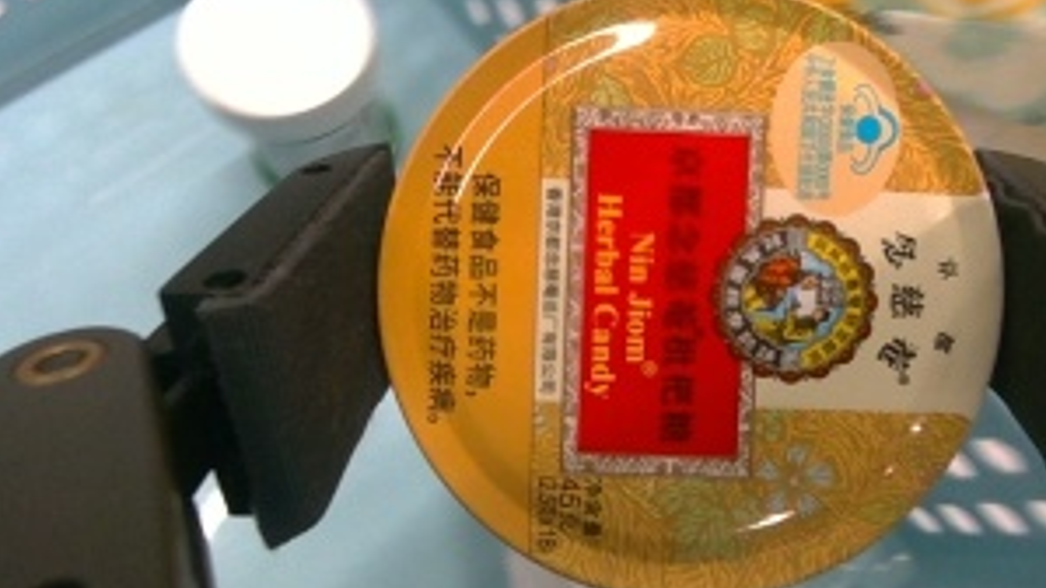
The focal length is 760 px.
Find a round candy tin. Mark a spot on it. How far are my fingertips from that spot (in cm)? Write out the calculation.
Where the fingertips would meet: pixel (659, 233), depth ~ 10.8 cm
Round candy tin: pixel (690, 271), depth ~ 7.7 cm
Ahead = object depth - fingertip depth = 7.7 - 10.8 = -3.1 cm
Right of the fingertips ~ 0.2 cm
Down from the fingertips ~ 0.5 cm
Straight-line distance = sqrt(ahead**2 + right**2 + down**2) = sqrt((-3.1)**2 + 0.2**2 + 0.5**2) = 3.1 cm
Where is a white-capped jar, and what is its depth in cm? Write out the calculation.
Pixel: (278, 36)
Opposite edges: (197, 92), (375, 30)
Size in the image = sqrt((375 - 197)**2 + (92 - 30)**2) = 188 px
Real size ~ 4.0 cm
Depth = focal length * real size / size in the image = 760 * 4.0 / 188 = 16.2 cm
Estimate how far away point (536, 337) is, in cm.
7.7
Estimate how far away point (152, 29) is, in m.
0.223
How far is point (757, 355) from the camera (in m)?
0.078
